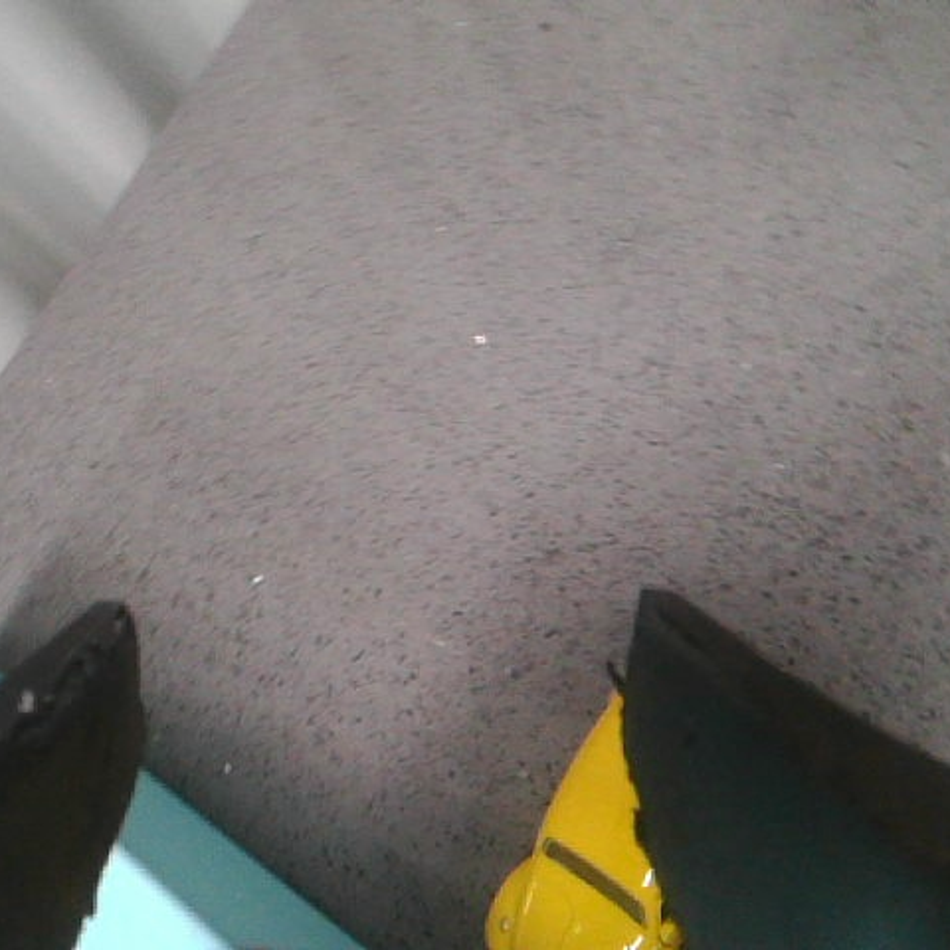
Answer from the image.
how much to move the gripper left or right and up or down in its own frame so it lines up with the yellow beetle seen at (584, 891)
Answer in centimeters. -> right 5.3; down 11.6
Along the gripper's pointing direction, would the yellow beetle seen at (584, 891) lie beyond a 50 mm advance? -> yes
